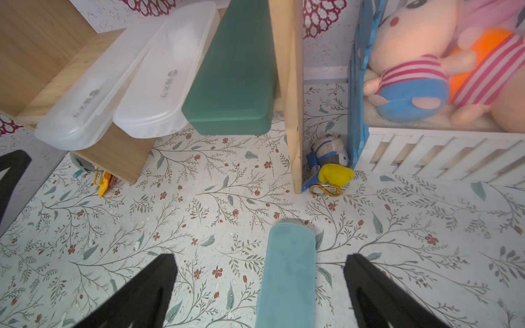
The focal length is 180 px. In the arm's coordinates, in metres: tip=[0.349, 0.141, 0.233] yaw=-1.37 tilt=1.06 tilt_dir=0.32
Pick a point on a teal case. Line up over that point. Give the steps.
Teal case: pixel (286, 278)
Where the gripper would land: (290, 282)
Offset right in the image ≈ -0.006 m
Offset up in the image ≈ 0.004 m
Image right, in the arm's axes = (cos(yaw), sin(yaw)) = (cos(-1.37), sin(-1.37)) = (0.199, -0.980)
Image up, in the arm's axes = (-sin(yaw), cos(yaw)) = (0.980, 0.199)
Move = offset right × image right + offset up × image up = -0.006 × (0.199, -0.980) + 0.004 × (0.980, 0.199) = (0.003, 0.007) m
Goal = tip + move = (0.349, 0.141) + (0.003, 0.007) = (0.352, 0.148) m
Distance to move = √(0.003² + 0.007²) = 0.008 m
Lined up already (within 0.02 m)? 0.008 < 0.02, so yes
